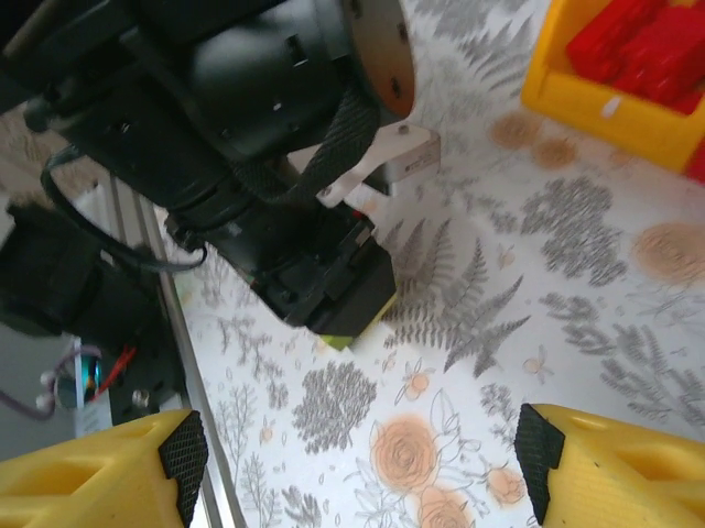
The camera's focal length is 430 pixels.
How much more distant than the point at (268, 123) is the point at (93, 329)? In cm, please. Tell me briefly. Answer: Taking the point at (268, 123) as the reference, the point at (93, 329) is farther away by 23.0cm.
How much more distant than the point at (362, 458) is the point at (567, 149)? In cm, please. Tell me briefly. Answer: Taking the point at (362, 458) as the reference, the point at (567, 149) is farther away by 4.5cm.
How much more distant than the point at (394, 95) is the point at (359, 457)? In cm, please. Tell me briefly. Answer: Taking the point at (394, 95) as the reference, the point at (359, 457) is farther away by 13.8cm.
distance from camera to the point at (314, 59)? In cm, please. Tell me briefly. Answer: In camera coordinates, the point at (314, 59) has a depth of 11.1cm.
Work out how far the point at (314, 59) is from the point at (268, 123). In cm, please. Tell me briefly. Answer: The Euclidean distance from the point at (314, 59) to the point at (268, 123) measures 2.5cm.
